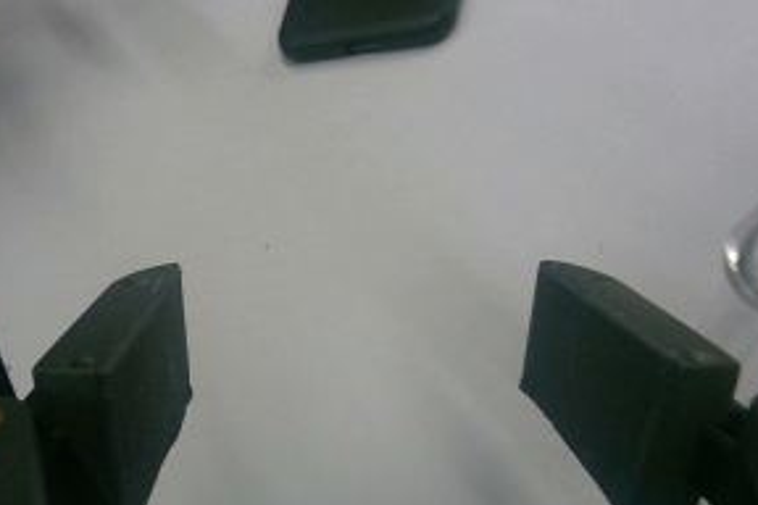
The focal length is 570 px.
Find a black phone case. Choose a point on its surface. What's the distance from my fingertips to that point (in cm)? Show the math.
Where the fingertips would meet: at (362, 359), depth ≈ 11.2 cm
Black phone case: at (332, 30), depth ≈ 23.8 cm
Ahead = object depth - fingertip depth = 23.8 - 11.2 = 12.6 cm
Right of the fingertips ≈ -0.2 cm
Down from the fingertips ≈ -12.9 cm
Total distance = sqrt(ahead^2 + right^2 + down^2) = sqrt(12.6^2 + (-0.2)^2 + (-12.9)^2) = 18.0 cm
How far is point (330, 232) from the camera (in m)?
0.205
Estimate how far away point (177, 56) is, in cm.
28.6
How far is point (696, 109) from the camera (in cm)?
17.6
